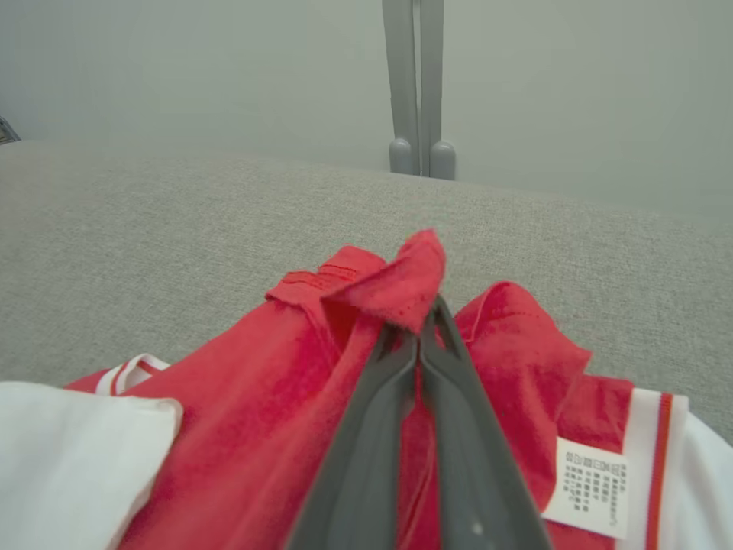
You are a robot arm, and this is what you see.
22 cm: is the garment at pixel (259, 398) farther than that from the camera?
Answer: no
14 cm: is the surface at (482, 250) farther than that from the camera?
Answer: yes
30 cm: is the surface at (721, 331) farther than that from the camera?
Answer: no
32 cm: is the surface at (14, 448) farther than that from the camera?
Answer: no
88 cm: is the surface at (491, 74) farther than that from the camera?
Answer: no
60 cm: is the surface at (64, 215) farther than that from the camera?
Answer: no
